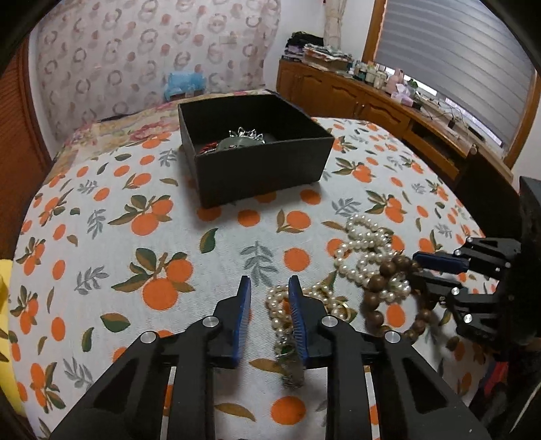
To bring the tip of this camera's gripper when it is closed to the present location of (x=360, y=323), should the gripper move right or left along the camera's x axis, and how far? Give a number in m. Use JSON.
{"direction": "right", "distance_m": 0.066}

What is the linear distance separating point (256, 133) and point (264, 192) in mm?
116

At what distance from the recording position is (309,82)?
148.8 centimetres

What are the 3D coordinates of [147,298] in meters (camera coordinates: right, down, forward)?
(-0.086, 0.047, 0.122)

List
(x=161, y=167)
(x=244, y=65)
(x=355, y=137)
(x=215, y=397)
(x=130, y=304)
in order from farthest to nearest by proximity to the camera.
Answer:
(x=244, y=65)
(x=355, y=137)
(x=161, y=167)
(x=130, y=304)
(x=215, y=397)

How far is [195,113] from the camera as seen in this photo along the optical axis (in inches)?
8.11

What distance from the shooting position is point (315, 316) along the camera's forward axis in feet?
0.28

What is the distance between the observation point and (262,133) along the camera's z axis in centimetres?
26.3

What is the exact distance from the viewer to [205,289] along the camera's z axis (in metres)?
0.13

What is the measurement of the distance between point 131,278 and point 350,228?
0.615ft

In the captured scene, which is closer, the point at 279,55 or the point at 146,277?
the point at 146,277

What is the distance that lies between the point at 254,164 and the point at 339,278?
0.11m

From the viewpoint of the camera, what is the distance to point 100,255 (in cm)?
13.2

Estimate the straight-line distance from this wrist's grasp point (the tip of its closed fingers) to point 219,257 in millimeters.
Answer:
45

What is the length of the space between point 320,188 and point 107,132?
4.043 feet

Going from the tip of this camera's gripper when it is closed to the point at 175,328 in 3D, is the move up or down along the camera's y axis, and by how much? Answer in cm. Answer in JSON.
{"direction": "down", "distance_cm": 2.8}

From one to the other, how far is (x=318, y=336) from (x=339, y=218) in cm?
13.8

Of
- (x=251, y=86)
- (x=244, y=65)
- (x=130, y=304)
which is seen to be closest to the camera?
(x=130, y=304)

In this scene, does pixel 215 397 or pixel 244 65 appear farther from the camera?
pixel 244 65

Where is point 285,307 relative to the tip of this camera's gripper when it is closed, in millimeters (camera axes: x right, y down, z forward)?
(10, 16, 1)

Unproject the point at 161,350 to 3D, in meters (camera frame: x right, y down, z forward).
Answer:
(-0.043, 0.046, 0.063)

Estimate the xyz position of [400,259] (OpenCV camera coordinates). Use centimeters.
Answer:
(10.4, 2.4, 14.3)

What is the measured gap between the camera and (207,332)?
73mm

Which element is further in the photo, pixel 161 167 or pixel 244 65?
pixel 244 65

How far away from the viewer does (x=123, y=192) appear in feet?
0.58

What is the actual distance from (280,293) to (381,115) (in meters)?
1.43

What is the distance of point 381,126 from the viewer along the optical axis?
111.3 centimetres
